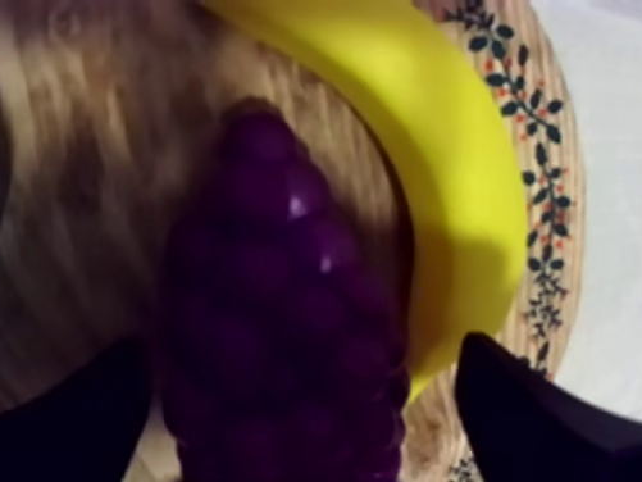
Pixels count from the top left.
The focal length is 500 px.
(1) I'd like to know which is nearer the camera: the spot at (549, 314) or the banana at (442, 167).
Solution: banana at (442, 167)
